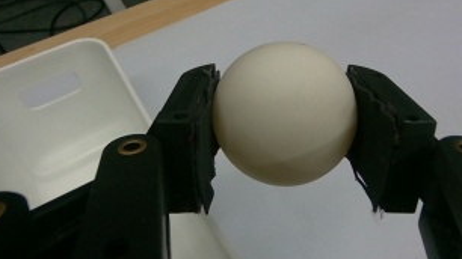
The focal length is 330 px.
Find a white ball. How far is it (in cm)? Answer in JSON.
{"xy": [284, 106], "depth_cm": 8.0}
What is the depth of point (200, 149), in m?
0.077
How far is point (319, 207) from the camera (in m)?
0.247
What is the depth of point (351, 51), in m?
0.362
